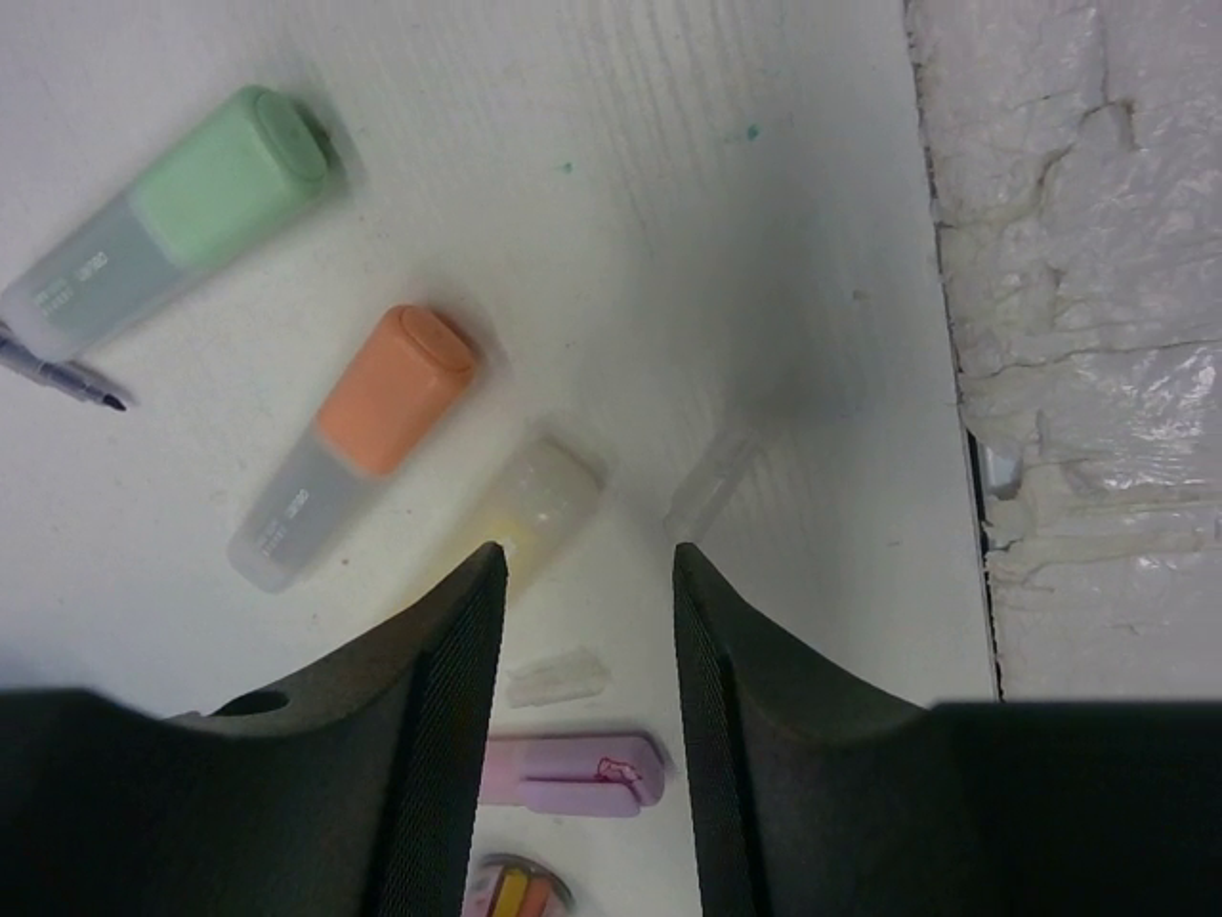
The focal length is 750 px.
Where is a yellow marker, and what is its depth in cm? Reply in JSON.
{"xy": [535, 501], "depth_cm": 17.8}
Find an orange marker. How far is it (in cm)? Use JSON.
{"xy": [363, 440], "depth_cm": 17.6}
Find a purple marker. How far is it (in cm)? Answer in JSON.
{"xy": [573, 774], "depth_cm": 22.5}
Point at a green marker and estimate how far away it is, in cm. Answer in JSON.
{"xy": [182, 220], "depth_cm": 15.9}
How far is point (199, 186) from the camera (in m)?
0.153
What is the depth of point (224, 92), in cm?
15.8
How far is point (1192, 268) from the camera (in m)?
0.118
